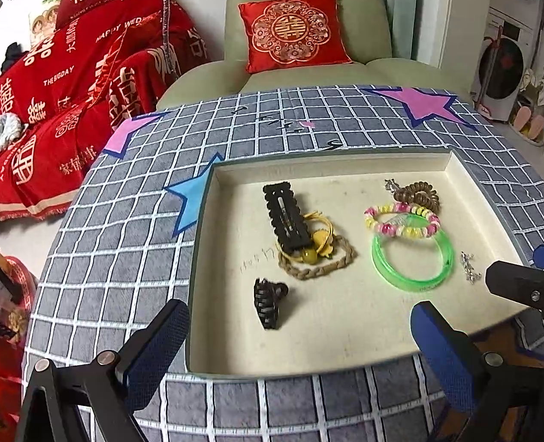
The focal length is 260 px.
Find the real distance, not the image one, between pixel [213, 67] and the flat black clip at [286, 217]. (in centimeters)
82.6 cm
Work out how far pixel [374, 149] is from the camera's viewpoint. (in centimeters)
27.0 cm
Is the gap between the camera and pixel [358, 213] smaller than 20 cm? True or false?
False
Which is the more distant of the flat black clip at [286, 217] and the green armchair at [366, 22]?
The green armchair
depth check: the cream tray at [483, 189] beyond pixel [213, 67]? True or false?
False
